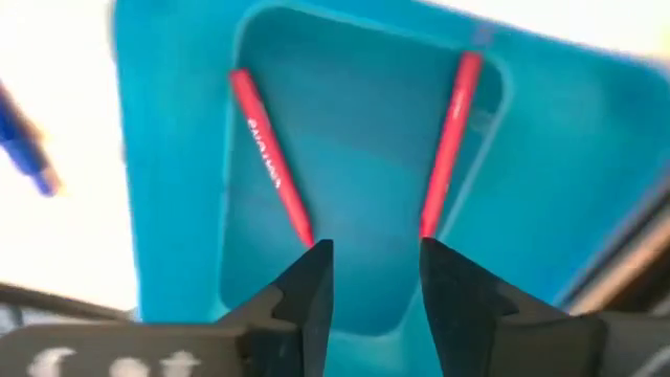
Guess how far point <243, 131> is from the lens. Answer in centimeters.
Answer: The depth is 15.1 centimeters.
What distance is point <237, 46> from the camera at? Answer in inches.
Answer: Roughly 5.2 inches from the viewpoint.
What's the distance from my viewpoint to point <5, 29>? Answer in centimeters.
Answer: 12.7 centimeters from the camera.
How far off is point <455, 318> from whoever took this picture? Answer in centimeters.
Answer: Around 7.8 centimeters.
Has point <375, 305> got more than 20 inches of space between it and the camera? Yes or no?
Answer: no
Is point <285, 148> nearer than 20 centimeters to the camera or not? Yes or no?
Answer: yes
